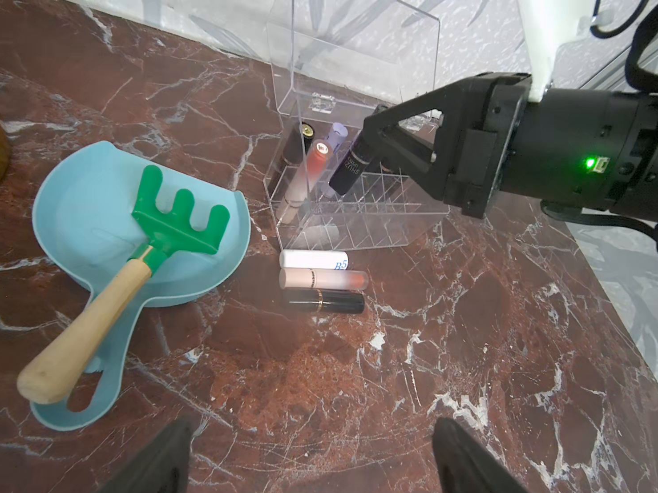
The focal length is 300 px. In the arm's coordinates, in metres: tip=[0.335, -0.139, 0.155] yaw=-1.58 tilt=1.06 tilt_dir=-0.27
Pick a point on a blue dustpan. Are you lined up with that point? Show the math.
Blue dustpan: at (87, 232)
Going straight down, the gripper lands at: (223, 445)
Error right in the picture: about -0.122 m
Error up in the picture: about 0.130 m
Picture right, in the arm's axes = (cos(yaw), sin(yaw)) = (cos(-1.58), sin(-1.58)) = (-0.009, -1.000)
Picture up, in the arm's axes = (-sin(yaw), cos(yaw)) = (1.000, -0.009)
Move = error right * picture right + error up * picture up = -0.122 * (-0.009, -1.000) + 0.130 * (1.000, -0.009) = (0.131, 0.121) m
New position = tip + move = (0.335, -0.139) + (0.131, 0.121) = (0.466, -0.018) m
Distance to move = sqrt(0.131^2 + 0.121^2) = 0.178 m
Lined up (within 0.02 m)? 0.178 >= 0.02, so no
